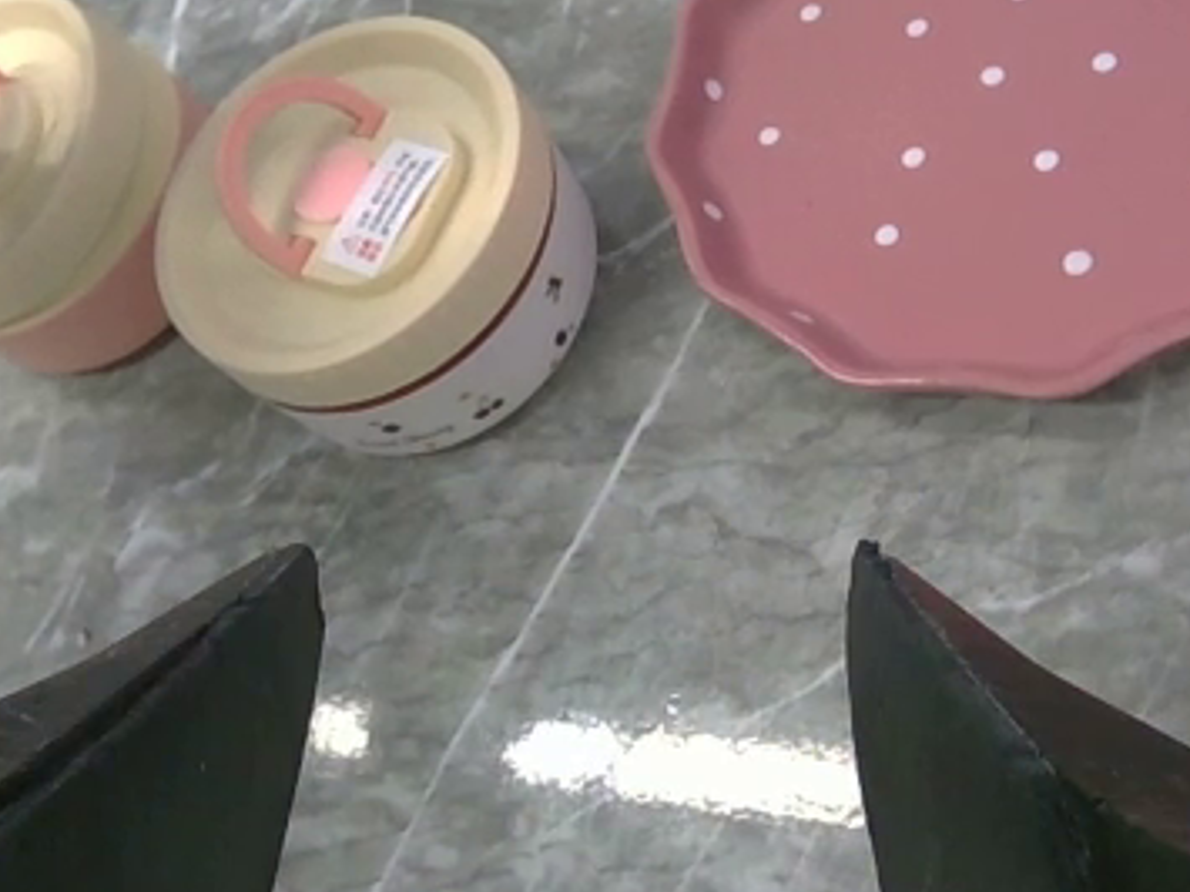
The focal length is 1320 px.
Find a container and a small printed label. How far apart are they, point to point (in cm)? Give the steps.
Container: at (377, 239), depth ≈ 34.8 cm
Small printed label: at (407, 172), depth ≈ 35.4 cm
Offset across the image ≈ 2.0 cm
Depth offset = 35.4 - 34.8 = 0.6 cm
Distance = √(offset across the image² + depth offset²) = √(2.0² + 0.6²) = 2.1 cm
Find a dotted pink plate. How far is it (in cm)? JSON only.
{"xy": [1040, 88], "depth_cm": 35.8}
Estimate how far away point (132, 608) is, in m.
0.42
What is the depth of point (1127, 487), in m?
0.32
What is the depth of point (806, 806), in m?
0.32
